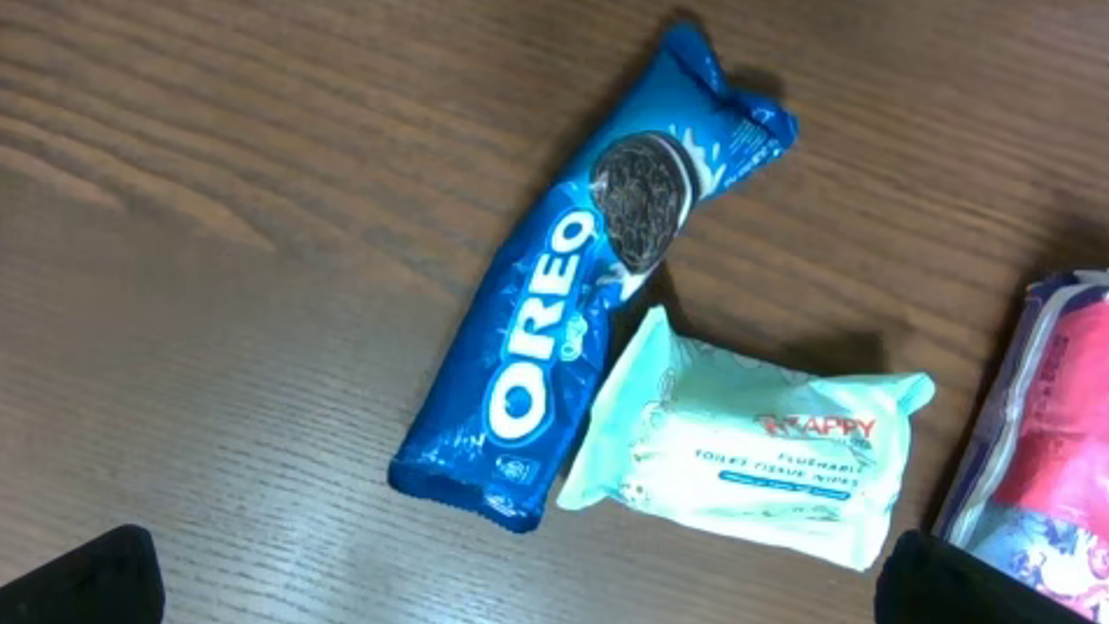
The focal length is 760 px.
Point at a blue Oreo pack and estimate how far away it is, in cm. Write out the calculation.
Pixel: (693, 131)
Edges: (441, 502), (723, 79)
Size in the image = sqrt((723 - 441)^2 + (502 - 79)^2) = 508 px
Real size ≈ 18.7 cm
Depth = focal length * real size / size in the image = 760 * 18.7 / 508 = 28.0 cm
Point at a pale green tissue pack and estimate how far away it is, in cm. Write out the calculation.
Pixel: (751, 450)
Edges: (594, 403), (901, 481)
Size in the image = sqrt((901 - 594)^2 + (481 - 403)^2) = 317 px
Real size ≈ 11.2 cm
Depth = focal length * real size / size in the image = 760 * 11.2 / 317 = 26.9 cm
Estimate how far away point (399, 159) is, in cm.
29.0
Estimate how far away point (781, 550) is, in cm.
30.3
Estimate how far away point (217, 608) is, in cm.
30.0
